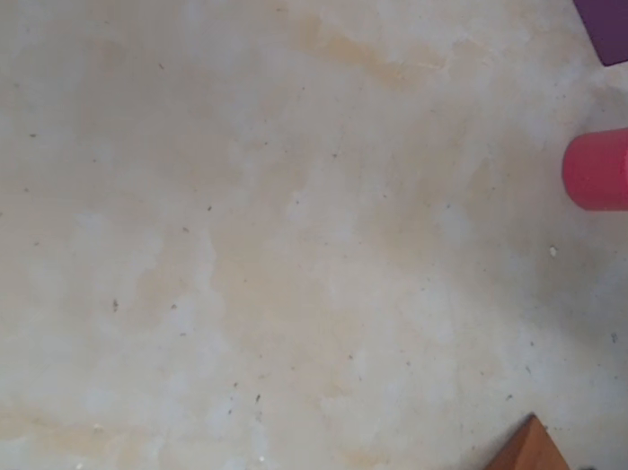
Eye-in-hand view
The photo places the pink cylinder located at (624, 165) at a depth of 21.9 cm.
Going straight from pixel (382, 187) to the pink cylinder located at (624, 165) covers 8.6 cm.
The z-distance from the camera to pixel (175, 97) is 18.7 cm.
